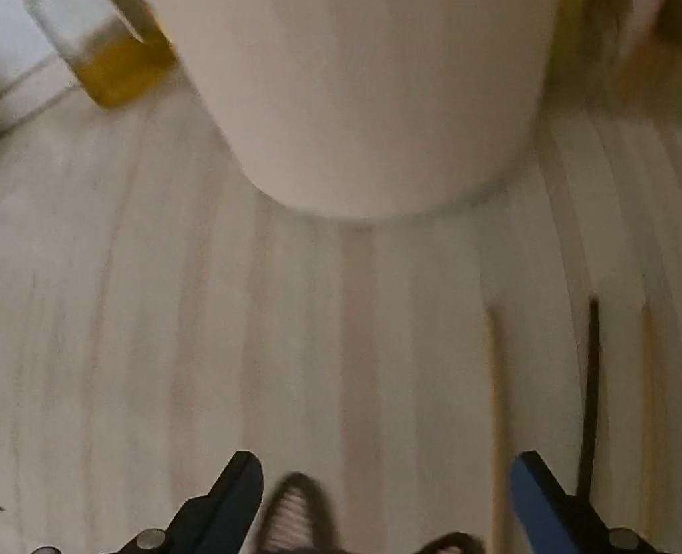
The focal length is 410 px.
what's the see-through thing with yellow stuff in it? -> it looks like a clear container with a yellow liquid inside.
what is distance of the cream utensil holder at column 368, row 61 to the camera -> 101 mm.
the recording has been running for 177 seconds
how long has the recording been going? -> 177 seconds
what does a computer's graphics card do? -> it does the calculations needed to draw images and video on the screen.
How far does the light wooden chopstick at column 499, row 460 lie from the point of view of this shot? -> 137 mm.
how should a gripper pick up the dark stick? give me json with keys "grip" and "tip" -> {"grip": "close the fingers gently across its thin width, near the middle", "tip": "line the fingers up first so they don't knock the sticks beside it"}
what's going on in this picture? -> a gripper is held over a striped surface with a big pale round-bottomed container, a few thin sticks and a clear container with something yellow in it.
